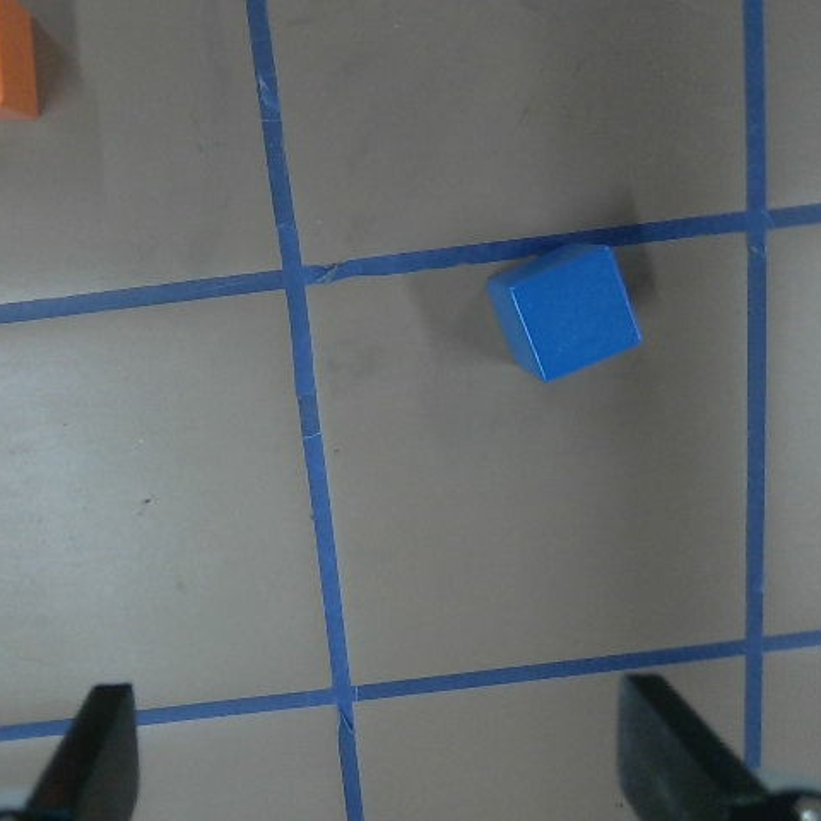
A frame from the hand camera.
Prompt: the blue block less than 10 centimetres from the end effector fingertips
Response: no

